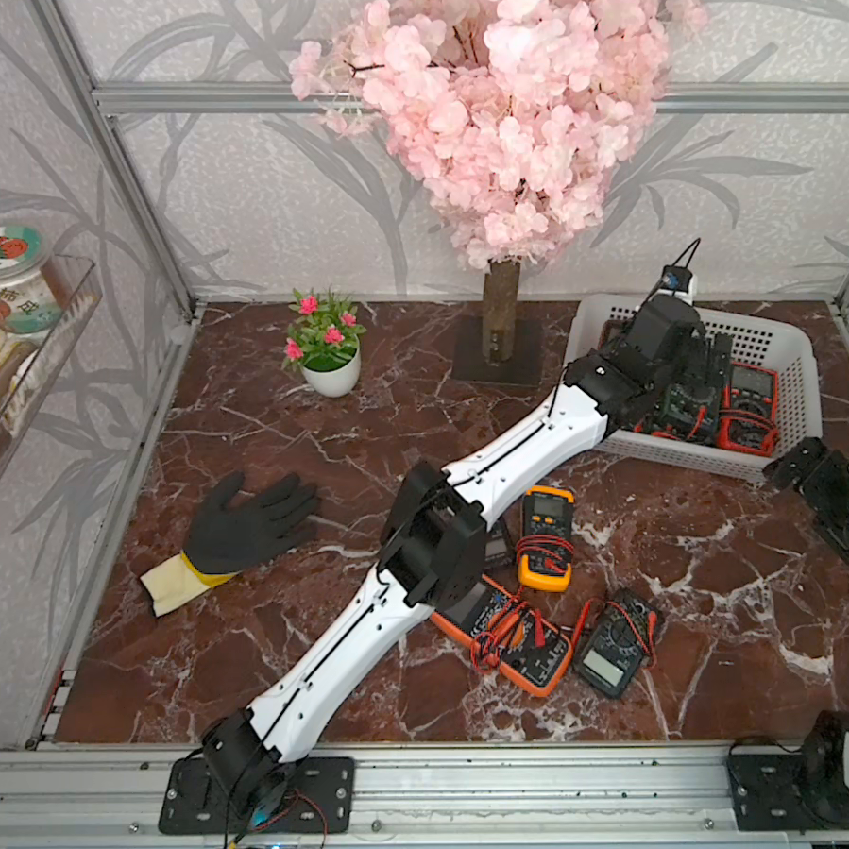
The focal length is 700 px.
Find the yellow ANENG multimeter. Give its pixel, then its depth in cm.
(546, 554), 88.8 cm
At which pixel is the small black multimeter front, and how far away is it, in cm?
(613, 637), 82.7 cm
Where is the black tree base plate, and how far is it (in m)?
(522, 373), 1.132 m
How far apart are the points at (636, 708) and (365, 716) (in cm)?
31.6
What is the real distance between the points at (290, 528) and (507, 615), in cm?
32.4
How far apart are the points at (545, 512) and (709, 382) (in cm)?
27.7
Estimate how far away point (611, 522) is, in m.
0.962
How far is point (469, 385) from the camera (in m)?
1.114
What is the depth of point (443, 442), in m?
1.048
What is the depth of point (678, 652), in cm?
85.2
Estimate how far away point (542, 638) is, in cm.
82.1
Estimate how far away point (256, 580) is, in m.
0.909
